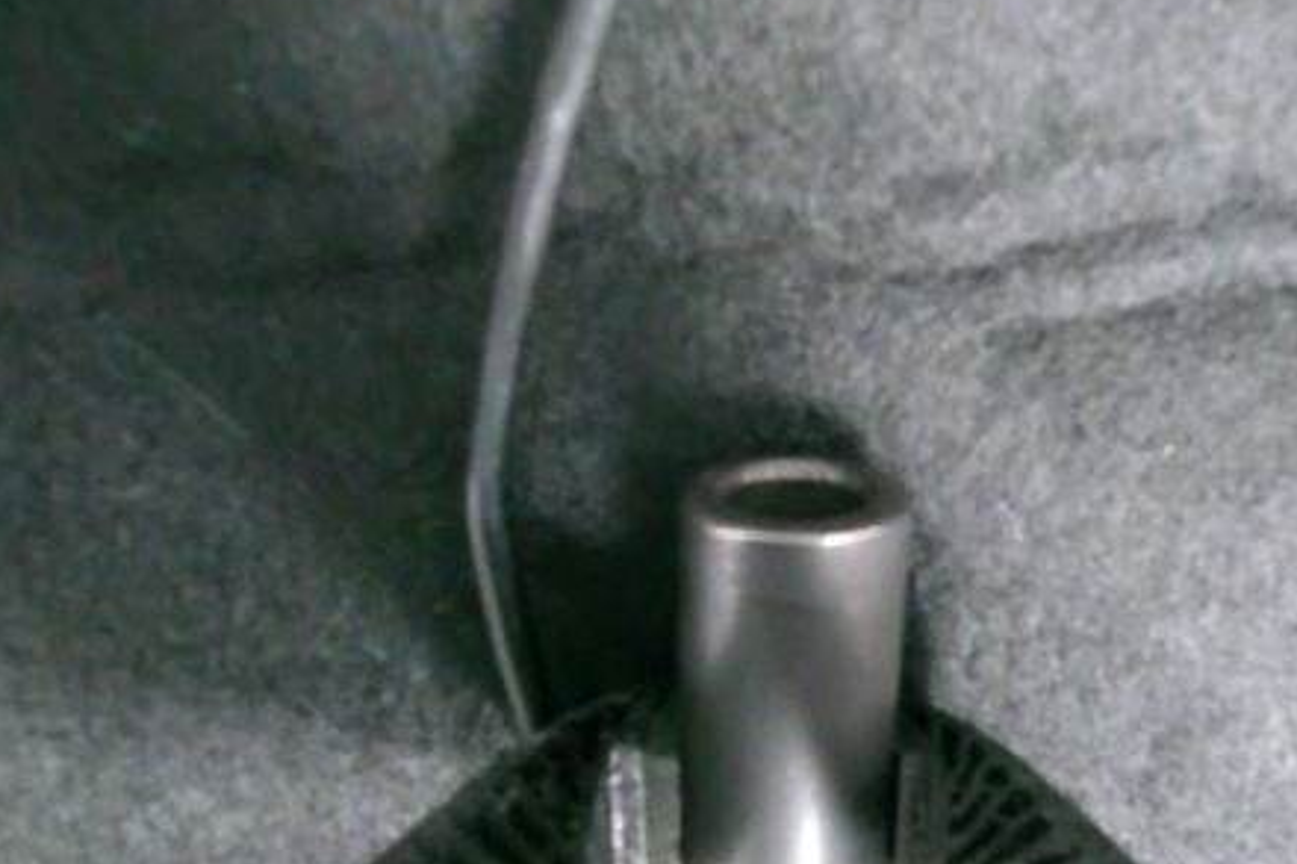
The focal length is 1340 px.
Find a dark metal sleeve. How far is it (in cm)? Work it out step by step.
Position in the image: (791, 685)
Edges: (680, 688), (901, 691)
Apparent span = √((901 - 680)² + (691 - 688)²) = 221 px
Actual span ≈ 2.1 cm
Depth = focal length × actual span / apparent span = 1340 × 2.1 / 221 = 12.7 cm
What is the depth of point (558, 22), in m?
0.13
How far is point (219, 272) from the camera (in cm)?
14.0
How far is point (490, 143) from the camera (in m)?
0.14
